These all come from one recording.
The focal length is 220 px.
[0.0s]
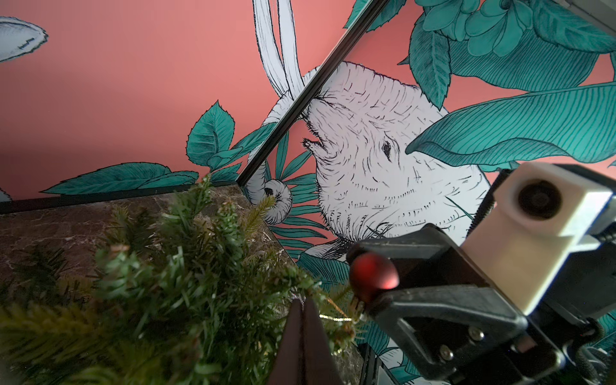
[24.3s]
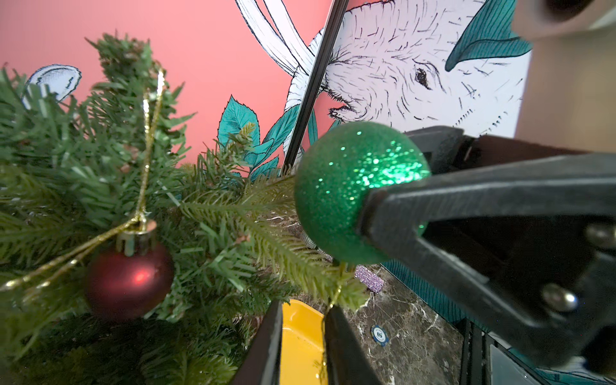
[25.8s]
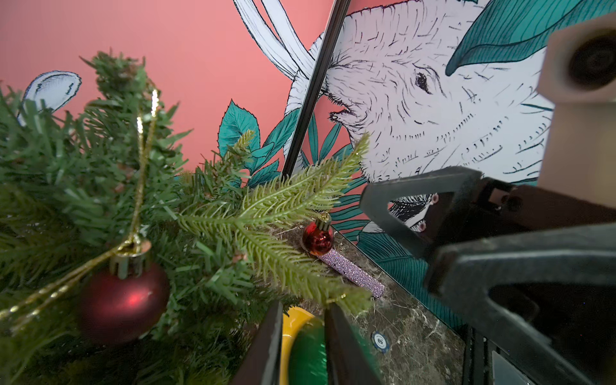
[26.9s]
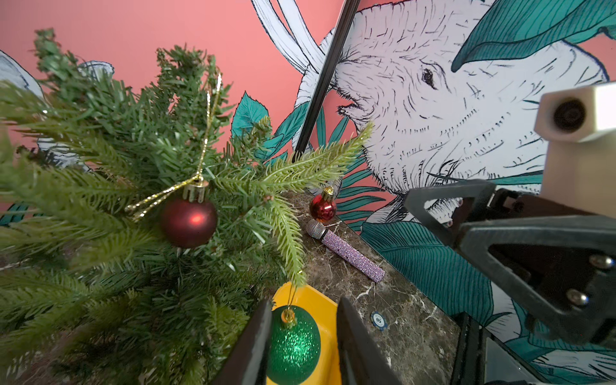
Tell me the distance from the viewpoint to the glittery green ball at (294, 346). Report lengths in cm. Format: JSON {"result_cm": 17.3}
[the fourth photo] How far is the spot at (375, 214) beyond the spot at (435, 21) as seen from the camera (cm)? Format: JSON {"result_cm": 19.8}
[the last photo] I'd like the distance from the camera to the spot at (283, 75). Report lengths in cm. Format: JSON {"result_cm": 66.9}
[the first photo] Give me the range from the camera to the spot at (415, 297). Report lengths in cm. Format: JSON {"result_cm": 9.9}
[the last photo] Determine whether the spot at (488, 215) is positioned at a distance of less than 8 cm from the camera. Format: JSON {"result": false}
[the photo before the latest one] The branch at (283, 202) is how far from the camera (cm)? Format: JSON {"result_cm": 13.3}
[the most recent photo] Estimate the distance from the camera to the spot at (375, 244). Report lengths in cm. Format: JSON {"result_cm": 76.3}
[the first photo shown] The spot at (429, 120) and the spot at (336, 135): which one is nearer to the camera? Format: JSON {"result": "spot at (429, 120)"}
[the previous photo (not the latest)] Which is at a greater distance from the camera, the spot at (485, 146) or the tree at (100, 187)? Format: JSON {"result": "spot at (485, 146)"}
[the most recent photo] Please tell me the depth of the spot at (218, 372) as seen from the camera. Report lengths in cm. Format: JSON {"result_cm": 6.1}
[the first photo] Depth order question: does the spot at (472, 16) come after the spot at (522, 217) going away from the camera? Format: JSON {"result": true}
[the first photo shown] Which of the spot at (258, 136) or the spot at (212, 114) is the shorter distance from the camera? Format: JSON {"result": "spot at (212, 114)"}
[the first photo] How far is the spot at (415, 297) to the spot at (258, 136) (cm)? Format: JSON {"result_cm": 72.6}
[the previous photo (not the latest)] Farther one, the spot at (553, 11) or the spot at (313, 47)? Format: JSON {"result": "spot at (313, 47)"}
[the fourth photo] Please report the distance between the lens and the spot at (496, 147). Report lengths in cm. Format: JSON {"result_cm": 50.9}
